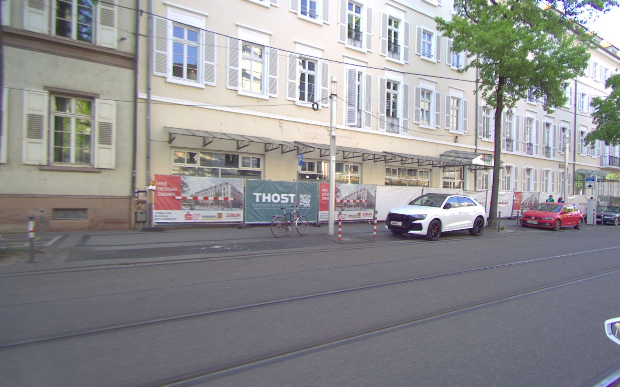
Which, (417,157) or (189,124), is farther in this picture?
(417,157)

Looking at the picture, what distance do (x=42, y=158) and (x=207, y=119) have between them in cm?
560

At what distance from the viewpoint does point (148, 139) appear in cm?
1201

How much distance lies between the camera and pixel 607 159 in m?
34.2

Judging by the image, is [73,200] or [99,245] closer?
[99,245]

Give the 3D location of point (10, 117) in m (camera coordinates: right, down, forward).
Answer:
(-9.55, -2.40, 10.07)

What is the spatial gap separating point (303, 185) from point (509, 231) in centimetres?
971

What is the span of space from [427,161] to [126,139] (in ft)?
53.6

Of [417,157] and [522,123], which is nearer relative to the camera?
[417,157]

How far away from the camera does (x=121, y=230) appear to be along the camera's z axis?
431 inches

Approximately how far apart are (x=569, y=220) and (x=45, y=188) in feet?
81.1

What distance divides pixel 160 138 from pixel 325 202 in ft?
24.6

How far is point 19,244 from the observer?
785cm

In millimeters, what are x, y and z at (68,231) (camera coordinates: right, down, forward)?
(-8060, 1119, 10530)

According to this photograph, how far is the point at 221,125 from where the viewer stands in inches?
527

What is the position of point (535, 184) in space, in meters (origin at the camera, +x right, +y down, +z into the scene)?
(18.77, -0.88, 26.76)

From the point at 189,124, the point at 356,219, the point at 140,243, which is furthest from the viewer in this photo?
the point at 356,219

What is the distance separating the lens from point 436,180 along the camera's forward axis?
2030cm

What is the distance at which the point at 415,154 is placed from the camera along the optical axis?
1770 cm

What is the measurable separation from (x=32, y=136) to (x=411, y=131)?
57.7 feet

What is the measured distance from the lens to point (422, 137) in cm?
1954

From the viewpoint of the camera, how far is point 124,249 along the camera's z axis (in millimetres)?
8080

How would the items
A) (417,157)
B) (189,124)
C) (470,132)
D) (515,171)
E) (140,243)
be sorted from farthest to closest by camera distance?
(515,171), (470,132), (417,157), (189,124), (140,243)
